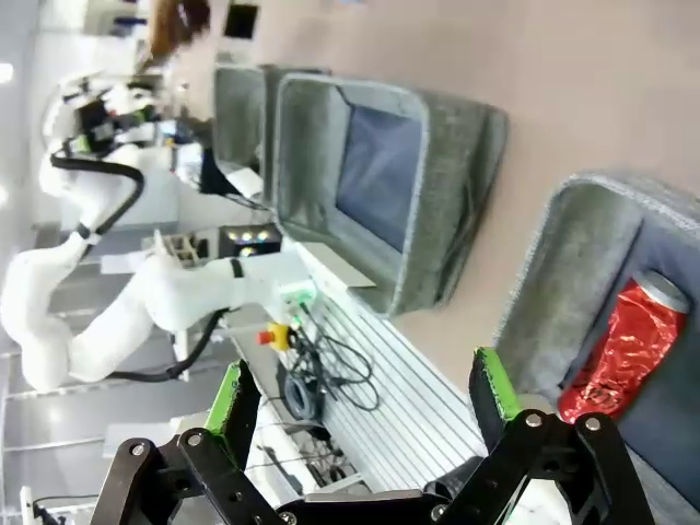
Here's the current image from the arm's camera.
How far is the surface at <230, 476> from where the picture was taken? 0.086 m
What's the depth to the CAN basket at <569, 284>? 0.279 m
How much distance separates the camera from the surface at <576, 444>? 0.092 m
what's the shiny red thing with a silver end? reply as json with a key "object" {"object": "crushed drink can"}
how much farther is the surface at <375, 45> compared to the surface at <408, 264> 0.131 m
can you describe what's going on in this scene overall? it's a sideways view of a robotics workspace, with a black gripper with green-edged fingertips in the foreground. grey fabric bins sit on a tan surface, and one of them has a crumpled red can in it. a white robot arm, some black cables and a red and yellow emergency stop button are off to the left.
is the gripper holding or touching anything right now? no, its jaws are open and there's nothing between them.
